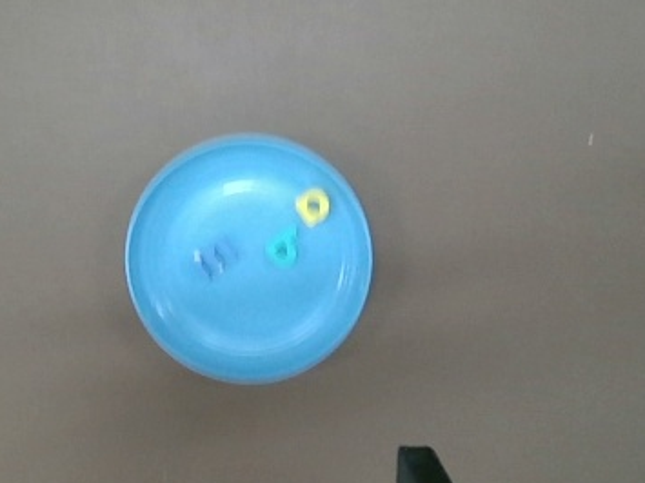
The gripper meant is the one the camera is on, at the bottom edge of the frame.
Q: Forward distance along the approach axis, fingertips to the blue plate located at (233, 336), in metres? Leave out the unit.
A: 0.411
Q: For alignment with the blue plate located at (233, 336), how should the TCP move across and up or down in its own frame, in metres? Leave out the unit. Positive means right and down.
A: 0.007, 0.090
